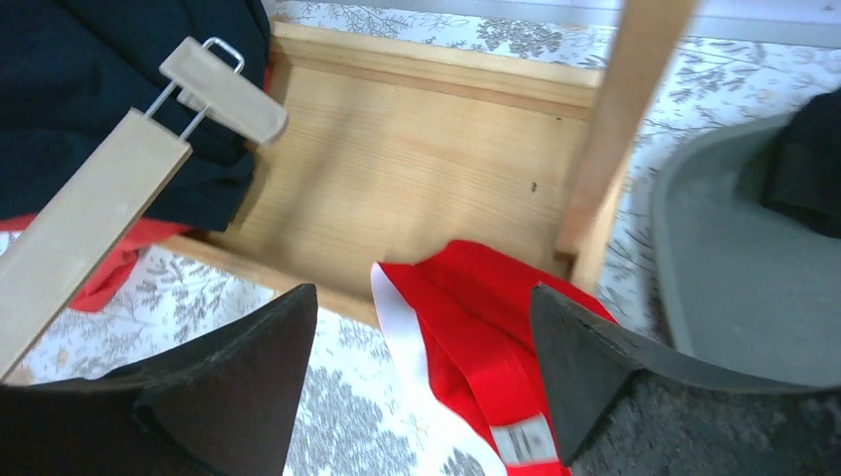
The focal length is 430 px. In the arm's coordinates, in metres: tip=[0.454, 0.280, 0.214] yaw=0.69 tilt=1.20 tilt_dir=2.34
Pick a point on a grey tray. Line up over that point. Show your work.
Grey tray: pixel (749, 268)
Where the gripper would land: (467, 334)
Offset right in the picture ≈ 0.201 m
Offset up in the picture ≈ 0.051 m
Picture right, in the arm's axes = (cos(yaw), sin(yaw)) = (cos(0.69), sin(0.69)) = (0.771, 0.637)
Picture up, in the arm's axes = (-sin(yaw), cos(yaw)) = (-0.637, 0.771)
Move = offset right × picture right + offset up × picture up = 0.201 × (0.771, 0.637) + 0.051 × (-0.637, 0.771) = (0.122, 0.167) m
Target = tip + move = (0.454, 0.280) + (0.122, 0.167) = (0.576, 0.447) m
Length of the move = √(0.122² + 0.167²) = 0.207 m
Lined up before the move (within 0.02 m)? 0.207 ≥ 0.02, so no
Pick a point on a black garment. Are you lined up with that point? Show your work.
Black garment: pixel (85, 47)
Where the gripper would land: (467, 334)
Offset right in the picture ≈ -0.258 m
Offset up in the picture ≈ 0.197 m
Picture right, in the arm's axes = (cos(yaw), sin(yaw)) = (cos(0.69), sin(0.69)) = (0.771, 0.637)
Picture up, in the arm's axes = (-sin(yaw), cos(yaw)) = (-0.637, 0.771)
Move = offset right × picture right + offset up × picture up = -0.258 × (0.771, 0.637) + 0.197 × (-0.637, 0.771) = (-0.324, -0.012) m
Target = tip + move = (0.454, 0.280) + (-0.324, -0.012) = (0.130, 0.268) m
Length of the move = √((-0.324)² + (-0.012)²) = 0.324 m
Lined up (within 0.02 m)? 0.324 ≥ 0.02, so no
